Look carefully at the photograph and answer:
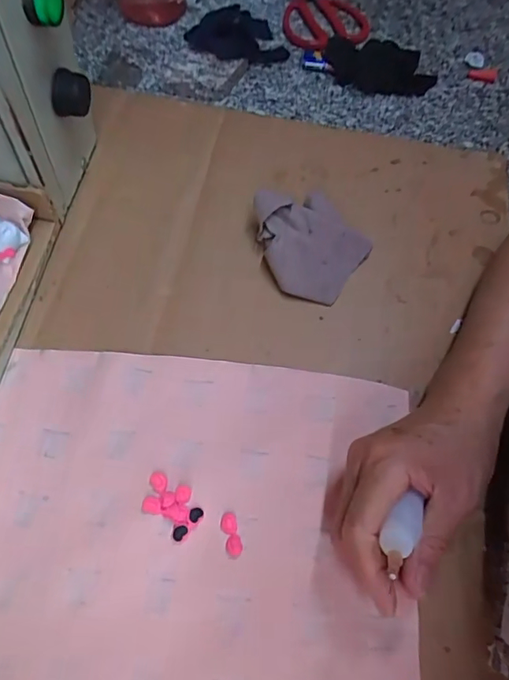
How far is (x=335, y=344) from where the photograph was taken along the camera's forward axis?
375 millimetres

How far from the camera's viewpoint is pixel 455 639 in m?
0.292

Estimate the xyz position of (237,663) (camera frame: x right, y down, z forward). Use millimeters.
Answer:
(-9, 180, 280)

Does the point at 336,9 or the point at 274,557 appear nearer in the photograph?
the point at 274,557

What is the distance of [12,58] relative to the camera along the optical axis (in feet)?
0.971

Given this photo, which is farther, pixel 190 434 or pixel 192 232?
pixel 192 232

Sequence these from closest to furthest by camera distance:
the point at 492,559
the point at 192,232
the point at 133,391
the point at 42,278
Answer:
the point at 492,559 → the point at 133,391 → the point at 42,278 → the point at 192,232

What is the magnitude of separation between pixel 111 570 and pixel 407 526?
0.173 metres

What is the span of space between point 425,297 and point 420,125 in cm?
21.1

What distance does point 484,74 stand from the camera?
0.543 meters

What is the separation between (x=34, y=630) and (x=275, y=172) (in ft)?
1.264

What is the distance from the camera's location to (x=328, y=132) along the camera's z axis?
0.491 meters

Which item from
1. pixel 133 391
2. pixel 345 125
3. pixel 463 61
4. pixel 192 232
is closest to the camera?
pixel 133 391

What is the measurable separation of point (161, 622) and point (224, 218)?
12.07 inches

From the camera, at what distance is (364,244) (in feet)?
1.329

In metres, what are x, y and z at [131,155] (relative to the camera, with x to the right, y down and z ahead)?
(-0.113, -0.170, 0.461)

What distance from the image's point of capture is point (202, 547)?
1.001ft

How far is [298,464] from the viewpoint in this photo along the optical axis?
33.3 centimetres

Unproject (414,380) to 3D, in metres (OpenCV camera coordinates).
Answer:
(0.115, 0.029, 0.363)

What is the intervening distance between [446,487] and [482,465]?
0.024m

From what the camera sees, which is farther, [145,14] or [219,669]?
[145,14]

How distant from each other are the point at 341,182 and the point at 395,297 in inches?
4.95

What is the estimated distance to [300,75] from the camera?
0.529 meters
